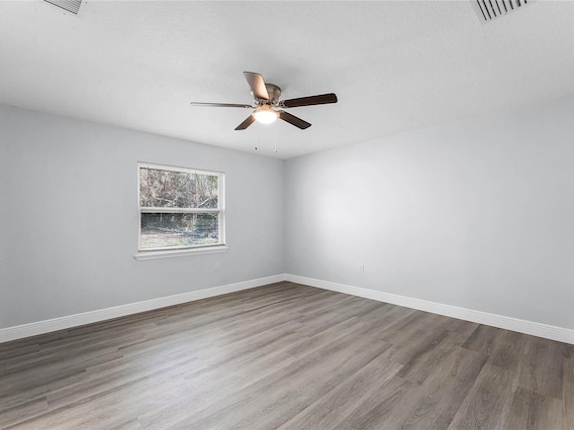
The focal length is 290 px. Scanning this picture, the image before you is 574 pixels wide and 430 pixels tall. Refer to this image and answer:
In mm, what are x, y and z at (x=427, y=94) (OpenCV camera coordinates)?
(1418, -1213, 2939)

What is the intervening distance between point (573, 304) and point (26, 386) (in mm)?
4997

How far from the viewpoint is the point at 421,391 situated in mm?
2192

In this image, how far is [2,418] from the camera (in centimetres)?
193

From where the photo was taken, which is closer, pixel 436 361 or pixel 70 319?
pixel 436 361

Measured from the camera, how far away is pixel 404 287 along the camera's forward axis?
424cm

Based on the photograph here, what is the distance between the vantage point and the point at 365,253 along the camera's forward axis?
4.70 meters

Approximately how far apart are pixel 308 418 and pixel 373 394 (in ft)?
1.83

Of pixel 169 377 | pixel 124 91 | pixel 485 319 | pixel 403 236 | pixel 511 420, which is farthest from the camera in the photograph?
pixel 403 236

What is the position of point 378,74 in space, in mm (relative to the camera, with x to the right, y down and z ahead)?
(795, -1224, 2543)

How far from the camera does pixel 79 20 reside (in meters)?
1.87

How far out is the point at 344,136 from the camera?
4404mm

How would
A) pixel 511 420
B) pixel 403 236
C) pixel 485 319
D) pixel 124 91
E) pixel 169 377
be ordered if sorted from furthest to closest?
pixel 403 236 > pixel 485 319 > pixel 124 91 > pixel 169 377 > pixel 511 420

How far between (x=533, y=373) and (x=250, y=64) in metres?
3.43

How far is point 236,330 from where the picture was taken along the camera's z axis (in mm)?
3379

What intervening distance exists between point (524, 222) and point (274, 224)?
3.90 m

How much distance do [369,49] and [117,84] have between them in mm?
2233

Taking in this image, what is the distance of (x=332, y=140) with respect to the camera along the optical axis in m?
4.62

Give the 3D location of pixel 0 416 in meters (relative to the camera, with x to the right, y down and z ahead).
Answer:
(-1.89, 1.33, 1.95)

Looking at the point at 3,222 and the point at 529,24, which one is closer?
the point at 529,24

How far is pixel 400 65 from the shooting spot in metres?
2.40

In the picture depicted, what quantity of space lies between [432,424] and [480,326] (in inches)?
82.1

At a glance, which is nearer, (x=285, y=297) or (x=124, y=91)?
(x=124, y=91)
